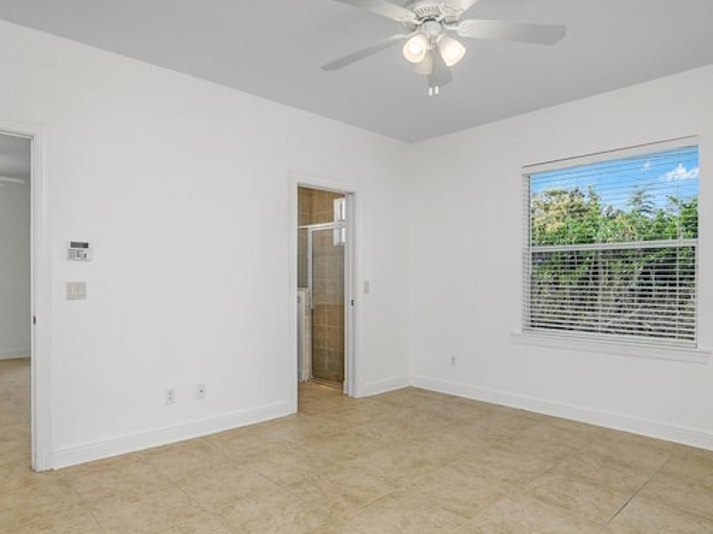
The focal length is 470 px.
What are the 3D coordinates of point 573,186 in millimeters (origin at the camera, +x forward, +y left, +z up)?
(4313, -1923, 717)

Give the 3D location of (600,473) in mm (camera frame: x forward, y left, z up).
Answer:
(3014, -1527, -1305)

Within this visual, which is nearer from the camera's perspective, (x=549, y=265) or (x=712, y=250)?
(x=712, y=250)

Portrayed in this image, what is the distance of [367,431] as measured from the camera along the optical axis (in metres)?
3.73

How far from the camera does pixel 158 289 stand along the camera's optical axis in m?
3.33

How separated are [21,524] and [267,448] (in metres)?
1.51

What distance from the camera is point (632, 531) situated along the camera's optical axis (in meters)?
2.33

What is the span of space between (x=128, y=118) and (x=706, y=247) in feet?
13.9

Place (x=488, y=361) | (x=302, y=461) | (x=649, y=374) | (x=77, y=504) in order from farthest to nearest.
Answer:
(x=488, y=361), (x=649, y=374), (x=302, y=461), (x=77, y=504)

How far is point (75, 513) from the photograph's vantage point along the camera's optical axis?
90.9 inches

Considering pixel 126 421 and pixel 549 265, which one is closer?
pixel 126 421

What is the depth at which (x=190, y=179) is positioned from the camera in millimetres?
3538

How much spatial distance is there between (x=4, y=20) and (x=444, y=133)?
12.6 ft

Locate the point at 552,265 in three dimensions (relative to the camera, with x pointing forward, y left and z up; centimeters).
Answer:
(441, -178, 1)

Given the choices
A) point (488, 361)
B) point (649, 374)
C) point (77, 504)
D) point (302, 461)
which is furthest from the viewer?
point (488, 361)

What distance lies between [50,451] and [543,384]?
3935 millimetres

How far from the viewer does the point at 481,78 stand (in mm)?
3658

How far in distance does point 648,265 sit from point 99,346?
416 cm

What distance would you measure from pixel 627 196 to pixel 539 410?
1.99m

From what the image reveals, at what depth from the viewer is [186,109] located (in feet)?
11.6

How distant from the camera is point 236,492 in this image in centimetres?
261

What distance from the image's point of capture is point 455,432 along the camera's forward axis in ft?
12.3

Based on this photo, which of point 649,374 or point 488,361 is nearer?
point 649,374
